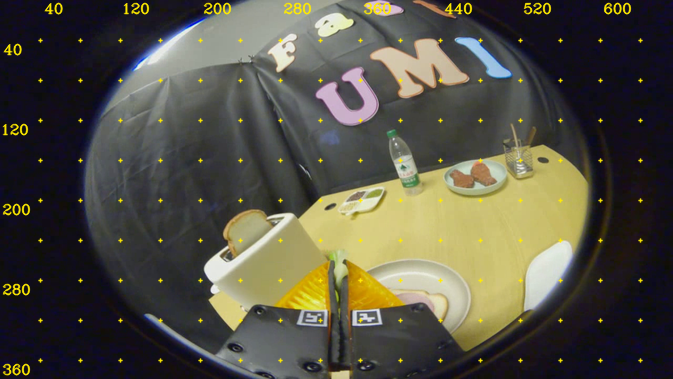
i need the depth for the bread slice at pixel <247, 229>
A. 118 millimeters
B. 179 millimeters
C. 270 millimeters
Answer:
C.
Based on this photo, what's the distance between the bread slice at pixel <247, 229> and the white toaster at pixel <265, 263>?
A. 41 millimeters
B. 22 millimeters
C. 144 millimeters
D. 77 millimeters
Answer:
D.
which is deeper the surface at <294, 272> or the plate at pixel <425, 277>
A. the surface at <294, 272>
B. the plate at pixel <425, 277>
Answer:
A.
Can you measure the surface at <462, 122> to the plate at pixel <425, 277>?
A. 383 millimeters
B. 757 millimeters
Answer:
B.
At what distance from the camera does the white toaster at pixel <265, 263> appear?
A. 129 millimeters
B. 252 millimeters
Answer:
B.
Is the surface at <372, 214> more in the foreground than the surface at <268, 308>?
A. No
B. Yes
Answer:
A.
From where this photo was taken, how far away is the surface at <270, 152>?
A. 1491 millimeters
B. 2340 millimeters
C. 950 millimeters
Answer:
C.
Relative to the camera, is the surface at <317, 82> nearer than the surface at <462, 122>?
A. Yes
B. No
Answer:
B.
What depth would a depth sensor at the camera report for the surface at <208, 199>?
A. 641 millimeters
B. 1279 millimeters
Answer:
A.
